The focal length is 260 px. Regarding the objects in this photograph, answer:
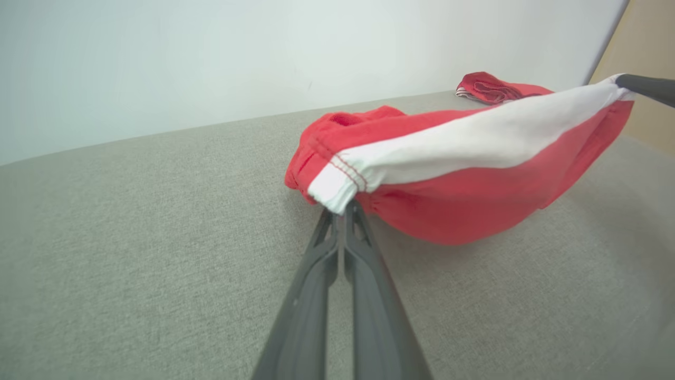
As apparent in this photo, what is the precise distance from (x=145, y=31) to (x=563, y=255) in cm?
68.5

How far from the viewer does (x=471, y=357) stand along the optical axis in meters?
0.16

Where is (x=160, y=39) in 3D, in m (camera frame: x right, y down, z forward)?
(-0.323, -0.295, 0.456)

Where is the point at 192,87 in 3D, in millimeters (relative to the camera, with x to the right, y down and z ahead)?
(-298, -232, 521)

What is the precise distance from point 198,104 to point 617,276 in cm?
69.0

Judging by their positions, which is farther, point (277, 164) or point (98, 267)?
point (277, 164)

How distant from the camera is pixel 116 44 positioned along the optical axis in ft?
1.42

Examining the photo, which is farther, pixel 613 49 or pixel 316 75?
pixel 613 49

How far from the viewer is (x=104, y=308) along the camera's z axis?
0.552ft

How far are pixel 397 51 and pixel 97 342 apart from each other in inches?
30.06

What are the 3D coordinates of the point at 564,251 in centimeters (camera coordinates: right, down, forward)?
(20.9, 4.6, 23.1)

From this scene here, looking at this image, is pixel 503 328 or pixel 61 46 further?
pixel 61 46

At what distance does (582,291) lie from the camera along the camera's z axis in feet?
0.67

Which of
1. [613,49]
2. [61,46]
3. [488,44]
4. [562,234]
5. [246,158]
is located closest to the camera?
[562,234]

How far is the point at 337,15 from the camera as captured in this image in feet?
1.84

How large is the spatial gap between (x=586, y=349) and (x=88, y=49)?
74.9cm

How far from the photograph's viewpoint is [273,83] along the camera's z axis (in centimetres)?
58.2

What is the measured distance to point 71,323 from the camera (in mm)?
160

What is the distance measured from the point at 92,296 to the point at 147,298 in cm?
4.0

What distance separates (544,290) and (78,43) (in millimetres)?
726

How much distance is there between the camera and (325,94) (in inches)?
25.49

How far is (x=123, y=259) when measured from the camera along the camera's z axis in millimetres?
196

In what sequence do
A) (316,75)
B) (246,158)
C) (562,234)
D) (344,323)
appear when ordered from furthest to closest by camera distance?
(316,75)
(246,158)
(562,234)
(344,323)
